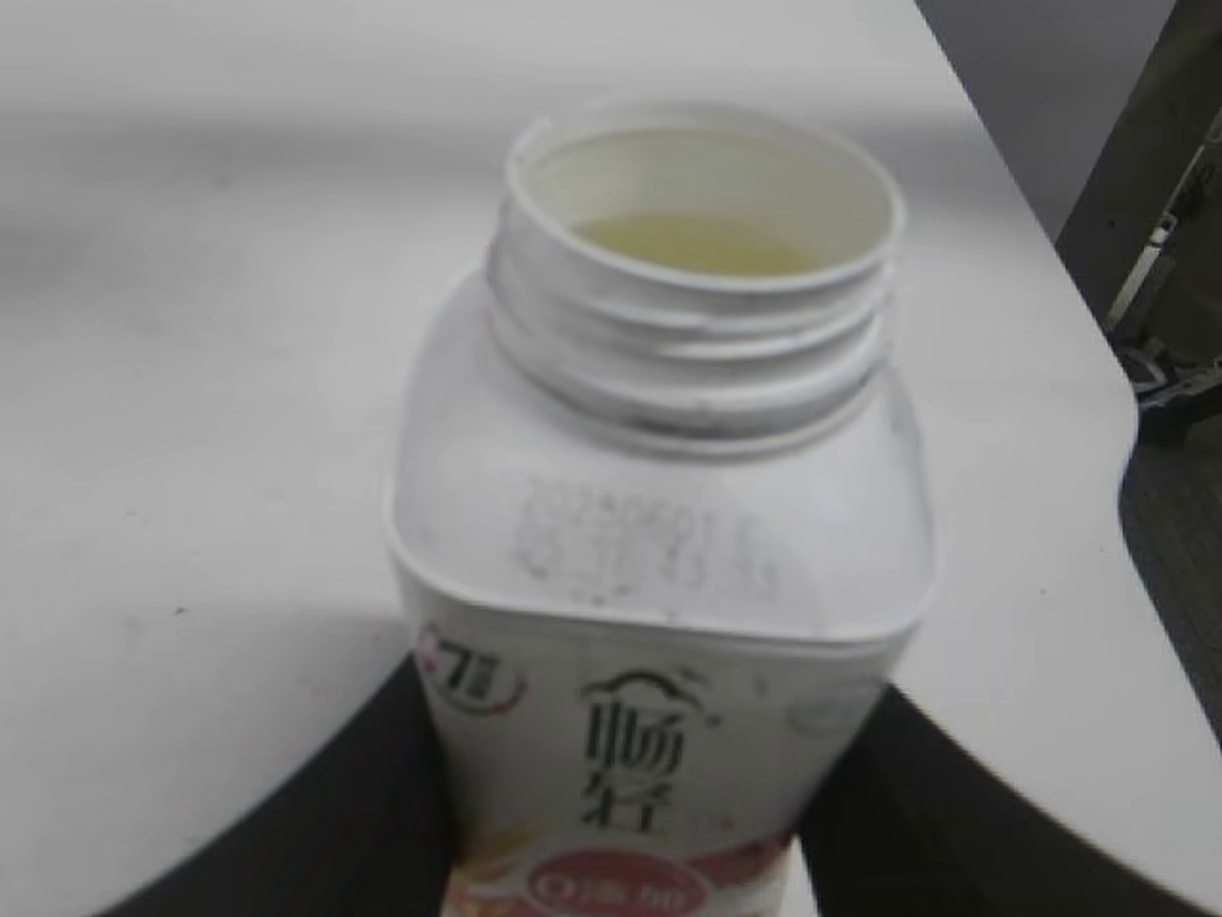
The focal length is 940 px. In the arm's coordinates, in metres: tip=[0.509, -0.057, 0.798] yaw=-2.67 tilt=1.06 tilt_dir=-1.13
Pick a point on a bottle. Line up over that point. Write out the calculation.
Bottle: pixel (669, 572)
Spot straight below the gripper: (613, 823)
Error right in the picture ≈ -0.001 m
Error up in the picture ≈ -0.008 m, ignoring height (the point only appears above the landing spot because of the viewpoint)
Picture right, in the arm's axes = (cos(yaw), sin(yaw)) = (cos(-2.67), sin(-2.67)) = (-0.891, -0.454)
Picture up, in the arm's axes = (-sin(yaw), cos(yaw)) = (0.454, -0.891)
Move = error right · picture right + error up · picture up = -0.001 · (-0.891, -0.454) + (-0.008) · (0.454, -0.891) = (-0.003, 0.008) m
Target = tip + move = (0.509, -0.057) + (-0.003, 0.008) = (0.506, -0.049) m
Length of the move = √((-0.003)² + 0.008²) = 0.009 m
Lined up before the move (within 0.02 m)? 0.009 < 0.02, so yes
